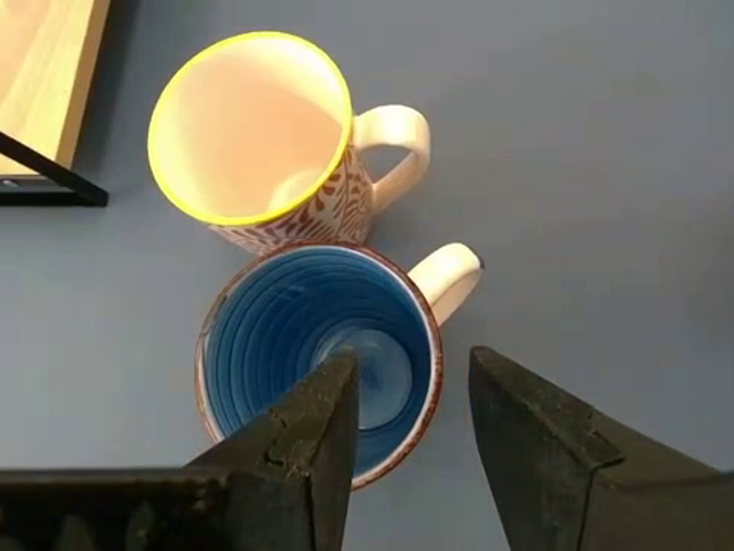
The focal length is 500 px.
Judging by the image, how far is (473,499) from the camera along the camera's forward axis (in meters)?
0.245

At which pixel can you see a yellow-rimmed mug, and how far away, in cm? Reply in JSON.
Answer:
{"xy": [260, 129], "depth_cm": 23.4}

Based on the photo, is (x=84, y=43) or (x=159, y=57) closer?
(x=84, y=43)

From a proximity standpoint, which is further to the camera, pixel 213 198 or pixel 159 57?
pixel 159 57

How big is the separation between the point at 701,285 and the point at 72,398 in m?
0.361

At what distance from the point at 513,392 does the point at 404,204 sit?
22.0 cm

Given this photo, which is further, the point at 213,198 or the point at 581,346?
the point at 581,346

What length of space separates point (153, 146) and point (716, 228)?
0.275 meters

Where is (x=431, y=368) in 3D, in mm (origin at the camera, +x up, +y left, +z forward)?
(-29, -21, 158)

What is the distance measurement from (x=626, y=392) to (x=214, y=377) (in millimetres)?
197

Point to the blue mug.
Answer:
[312,360]

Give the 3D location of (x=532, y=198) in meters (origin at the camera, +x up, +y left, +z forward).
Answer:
(0.043, -0.093, 0.278)

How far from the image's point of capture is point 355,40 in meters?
0.326

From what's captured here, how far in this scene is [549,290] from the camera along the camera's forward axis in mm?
264

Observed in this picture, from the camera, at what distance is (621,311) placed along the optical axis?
25.4 cm

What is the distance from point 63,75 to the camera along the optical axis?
0.305 m

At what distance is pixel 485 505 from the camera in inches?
9.58

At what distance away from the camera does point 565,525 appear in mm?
64

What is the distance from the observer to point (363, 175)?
0.217m
